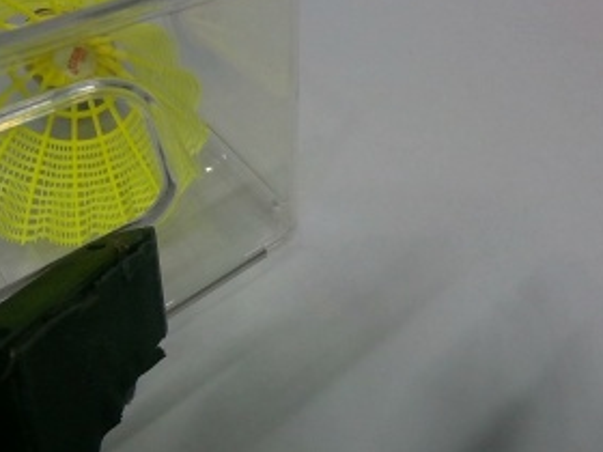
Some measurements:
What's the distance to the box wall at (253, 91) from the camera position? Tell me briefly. It's 0.179 metres away.
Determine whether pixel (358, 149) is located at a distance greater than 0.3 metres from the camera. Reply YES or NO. NO
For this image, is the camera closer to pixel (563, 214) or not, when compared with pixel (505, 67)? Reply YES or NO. YES
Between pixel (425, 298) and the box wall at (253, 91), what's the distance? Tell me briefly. About 0.102 metres.
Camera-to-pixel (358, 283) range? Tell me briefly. It's 0.130 metres away.
